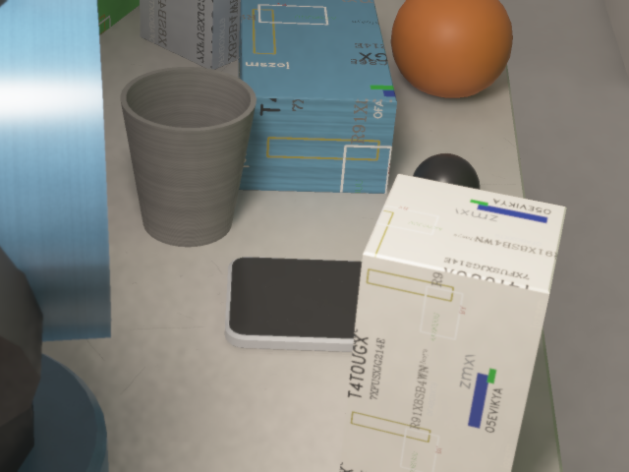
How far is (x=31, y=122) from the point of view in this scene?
12.46 inches

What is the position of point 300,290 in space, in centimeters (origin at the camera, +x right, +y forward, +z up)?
(-0.7, 63.0, -2.8)

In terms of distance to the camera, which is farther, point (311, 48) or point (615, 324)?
point (615, 324)

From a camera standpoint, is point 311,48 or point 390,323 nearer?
point 390,323

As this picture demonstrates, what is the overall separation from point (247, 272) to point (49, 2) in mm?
312

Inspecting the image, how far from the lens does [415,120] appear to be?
2.649 feet

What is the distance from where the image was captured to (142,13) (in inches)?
34.31

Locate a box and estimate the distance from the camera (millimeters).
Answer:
(447, 328), 477 millimeters

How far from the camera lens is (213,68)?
847 mm

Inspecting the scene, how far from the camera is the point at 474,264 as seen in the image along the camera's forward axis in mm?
467

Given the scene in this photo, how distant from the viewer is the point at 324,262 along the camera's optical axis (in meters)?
0.65

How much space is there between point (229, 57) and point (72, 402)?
1.311 ft

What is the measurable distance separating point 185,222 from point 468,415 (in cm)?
22.3

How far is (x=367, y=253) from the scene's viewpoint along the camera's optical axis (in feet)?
1.54

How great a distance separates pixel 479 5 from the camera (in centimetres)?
79.4

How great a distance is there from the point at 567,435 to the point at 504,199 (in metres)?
1.21

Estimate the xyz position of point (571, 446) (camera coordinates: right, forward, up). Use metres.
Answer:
(0.343, 1.633, -0.282)

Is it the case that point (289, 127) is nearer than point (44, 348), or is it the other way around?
point (44, 348)

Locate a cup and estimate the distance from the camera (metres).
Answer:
(188, 159), 0.629 metres
